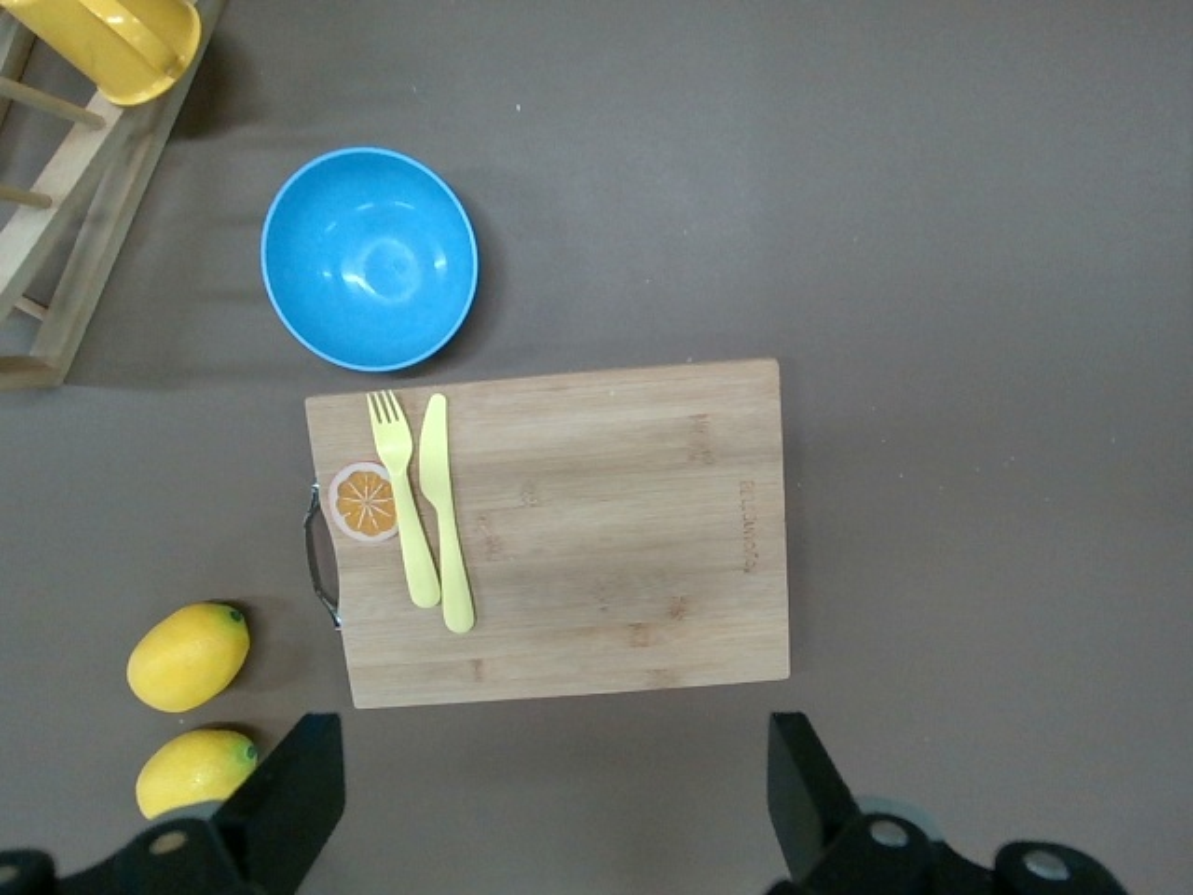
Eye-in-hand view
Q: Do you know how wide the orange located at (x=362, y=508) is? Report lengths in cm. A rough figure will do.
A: Approx. 5 cm.
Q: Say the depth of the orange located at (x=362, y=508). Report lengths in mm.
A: Approx. 511 mm.
